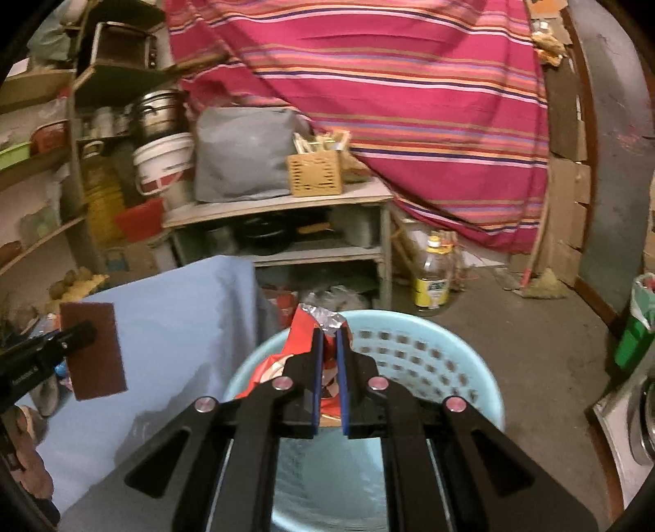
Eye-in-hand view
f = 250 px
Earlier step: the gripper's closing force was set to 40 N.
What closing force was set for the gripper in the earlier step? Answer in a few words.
40 N

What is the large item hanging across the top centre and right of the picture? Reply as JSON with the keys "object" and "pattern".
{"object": "cloth", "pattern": "striped"}

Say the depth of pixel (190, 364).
25.9 cm

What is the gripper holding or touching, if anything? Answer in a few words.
A shiny red packet

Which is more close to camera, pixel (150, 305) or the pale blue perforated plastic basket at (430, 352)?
the pale blue perforated plastic basket at (430, 352)

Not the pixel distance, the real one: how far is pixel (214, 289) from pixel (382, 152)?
82.4 cm

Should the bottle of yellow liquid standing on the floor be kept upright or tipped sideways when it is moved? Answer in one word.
Upright

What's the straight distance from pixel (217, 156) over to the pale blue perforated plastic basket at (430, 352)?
84.9 cm

